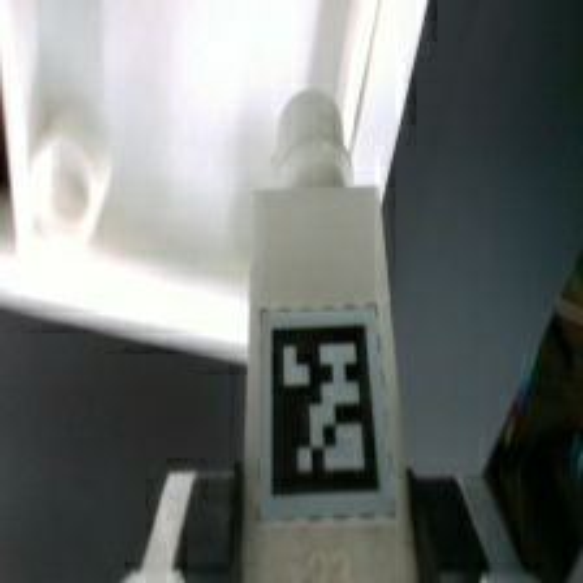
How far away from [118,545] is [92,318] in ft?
0.51

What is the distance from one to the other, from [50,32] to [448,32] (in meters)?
0.21

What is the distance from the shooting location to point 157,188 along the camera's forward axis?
24.6 cm

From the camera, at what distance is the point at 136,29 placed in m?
0.21

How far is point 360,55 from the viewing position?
198 mm

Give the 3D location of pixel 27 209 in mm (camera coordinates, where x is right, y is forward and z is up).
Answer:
(-152, 234, 25)

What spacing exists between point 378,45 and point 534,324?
19.4cm

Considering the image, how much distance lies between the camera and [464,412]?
1.109 feet

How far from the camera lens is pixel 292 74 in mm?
227

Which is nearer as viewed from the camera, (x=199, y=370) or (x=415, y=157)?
(x=415, y=157)

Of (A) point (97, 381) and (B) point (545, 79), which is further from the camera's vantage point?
(A) point (97, 381)

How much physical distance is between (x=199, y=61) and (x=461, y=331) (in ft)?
0.70

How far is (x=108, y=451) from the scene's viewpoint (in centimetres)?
33.1

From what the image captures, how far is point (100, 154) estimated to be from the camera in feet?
0.77

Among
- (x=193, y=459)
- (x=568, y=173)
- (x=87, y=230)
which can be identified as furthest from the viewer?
(x=193, y=459)

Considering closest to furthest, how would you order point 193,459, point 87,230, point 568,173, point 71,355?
1. point 87,230
2. point 568,173
3. point 71,355
4. point 193,459

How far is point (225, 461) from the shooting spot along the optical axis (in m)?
0.34

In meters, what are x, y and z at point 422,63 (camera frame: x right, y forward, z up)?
(0.071, 0.232, 0.071)

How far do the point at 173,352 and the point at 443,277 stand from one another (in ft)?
0.64

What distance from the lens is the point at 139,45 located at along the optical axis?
0.713 ft

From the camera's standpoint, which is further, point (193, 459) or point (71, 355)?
point (193, 459)

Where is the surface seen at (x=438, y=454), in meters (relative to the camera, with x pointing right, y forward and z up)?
(0.123, 0.355, -0.081)

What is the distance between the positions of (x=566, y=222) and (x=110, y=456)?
1.152 feet
